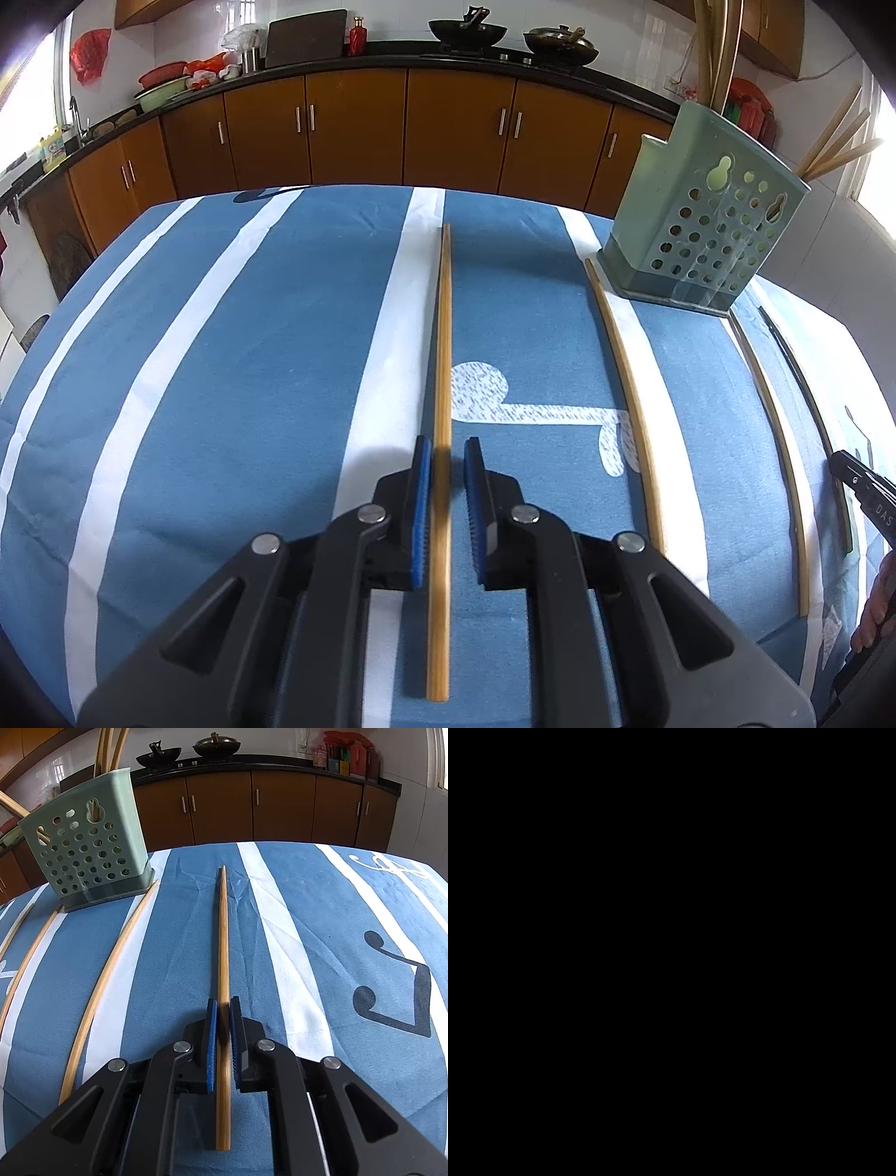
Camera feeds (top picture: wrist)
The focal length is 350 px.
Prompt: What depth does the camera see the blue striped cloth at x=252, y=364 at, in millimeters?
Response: approximately 147mm

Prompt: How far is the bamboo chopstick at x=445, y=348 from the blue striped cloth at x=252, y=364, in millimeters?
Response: approximately 94mm

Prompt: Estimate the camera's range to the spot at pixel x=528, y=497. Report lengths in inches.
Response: approximately 4.8in

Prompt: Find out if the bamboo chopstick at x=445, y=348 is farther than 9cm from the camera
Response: yes

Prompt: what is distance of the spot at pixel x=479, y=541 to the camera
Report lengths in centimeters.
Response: approximately 7.3cm

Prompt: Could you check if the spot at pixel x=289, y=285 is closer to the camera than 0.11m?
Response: no

